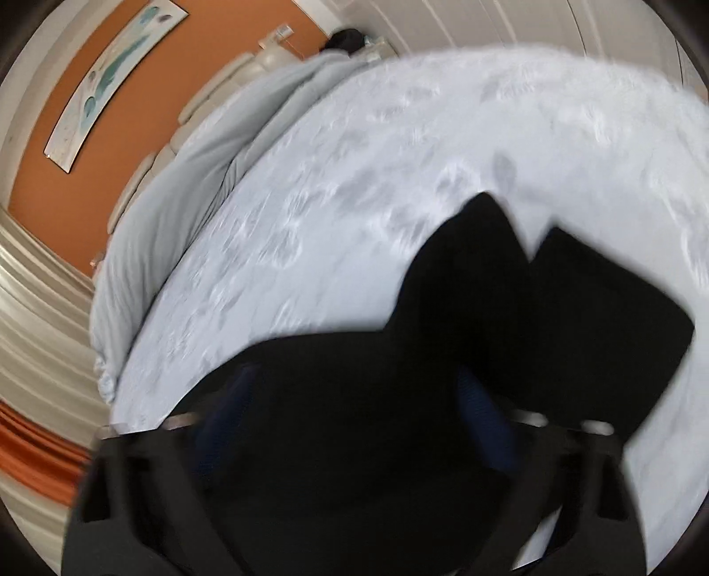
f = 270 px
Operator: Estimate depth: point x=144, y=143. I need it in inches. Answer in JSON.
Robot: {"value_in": 48.7}
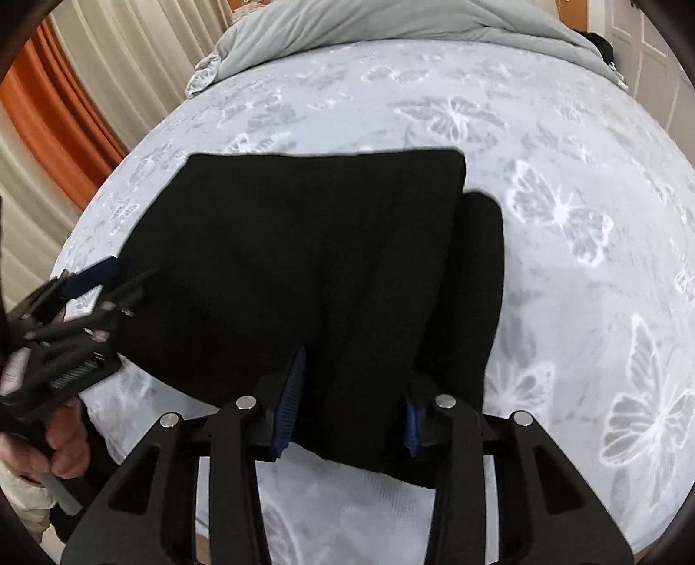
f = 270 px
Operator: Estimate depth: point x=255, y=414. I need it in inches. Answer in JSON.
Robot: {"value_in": 2.8}
